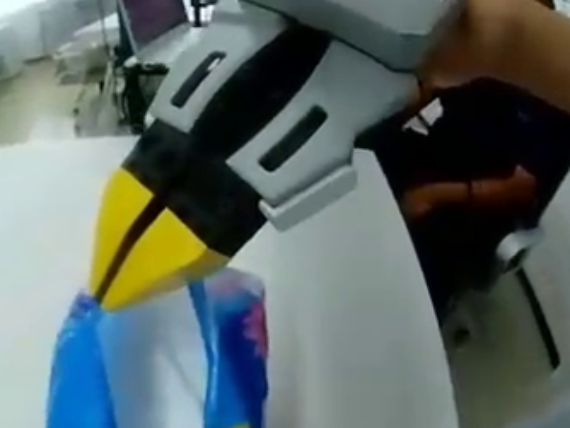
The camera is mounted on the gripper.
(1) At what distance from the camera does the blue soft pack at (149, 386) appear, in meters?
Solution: 0.111 meters.
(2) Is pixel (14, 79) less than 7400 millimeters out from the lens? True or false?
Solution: True.
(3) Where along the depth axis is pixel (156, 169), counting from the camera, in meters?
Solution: 0.115 meters.
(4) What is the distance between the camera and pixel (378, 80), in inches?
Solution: 4.2 inches.
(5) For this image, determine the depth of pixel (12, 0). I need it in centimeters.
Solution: 304.3 centimeters.
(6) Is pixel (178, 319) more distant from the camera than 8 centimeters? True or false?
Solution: True.
